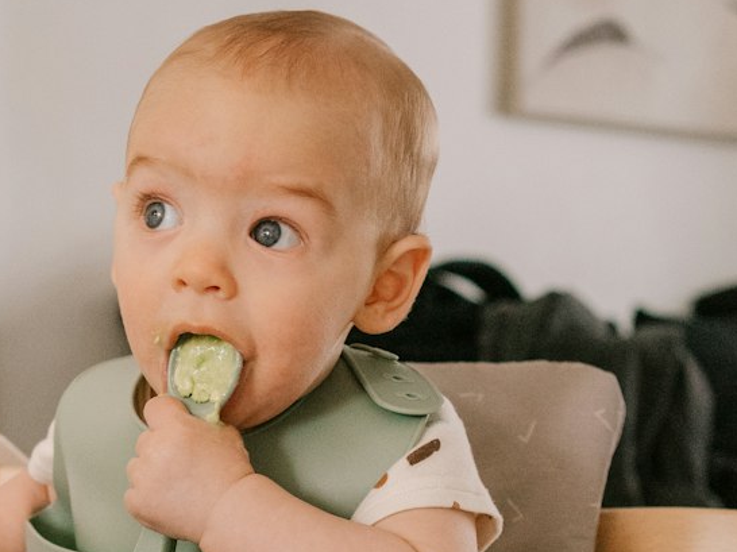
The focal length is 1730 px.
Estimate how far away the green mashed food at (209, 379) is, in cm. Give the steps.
Opposite edges: (208, 335), (208, 422)
Actual span ~ 4.1 cm
Span in the image = 422 - 335 = 87 px
Depth = focal length * actual span / span in the image = 1730 * 4.1 / 87 = 81.5 cm
